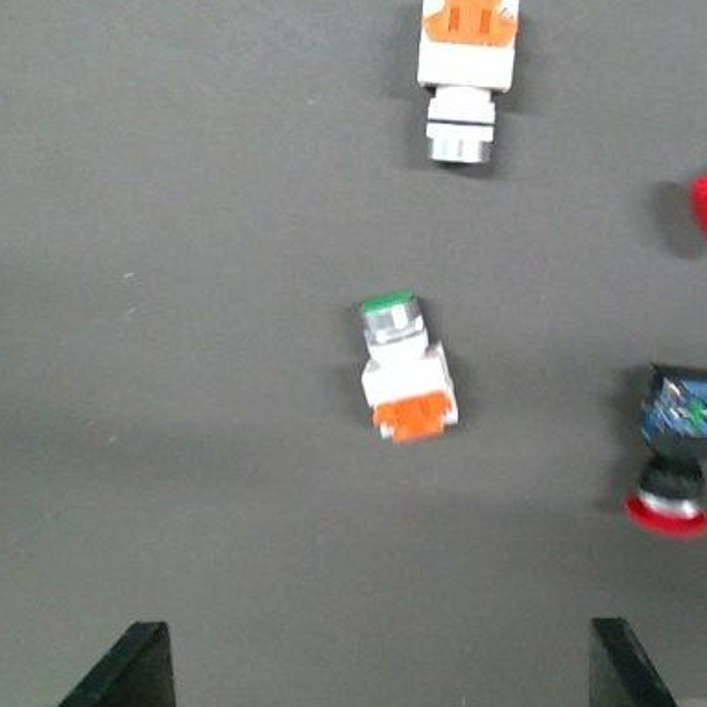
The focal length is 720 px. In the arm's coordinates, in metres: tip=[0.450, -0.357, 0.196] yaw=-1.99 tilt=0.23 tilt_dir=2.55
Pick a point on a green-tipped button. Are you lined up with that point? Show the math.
Green-tipped button: at (407, 370)
Going straight down, the gripper lands at: (419, 421)
Error right in the image ~ -0.005 m
Error up in the image ~ 0.024 m
Image right, in the arm's axes = (cos(yaw), sin(yaw)) = (cos(-1.99), sin(-1.99)) = (-0.407, -0.913)
Image up, in the arm's axes = (-sin(yaw), cos(yaw)) = (0.913, -0.407)
Move = error right * image right + error up * image up = -0.005 * (-0.407, -0.913) + 0.024 * (0.913, -0.407) = (0.024, -0.005) m
Goal = tip + move = (0.450, -0.357) + (0.024, -0.005) = (0.474, -0.362) m
Length of the move = sqrt(0.024**2 + (-0.005)**2) = 0.025 m
Lined up (within 0.02 m)? 0.025 >= 0.02, so no
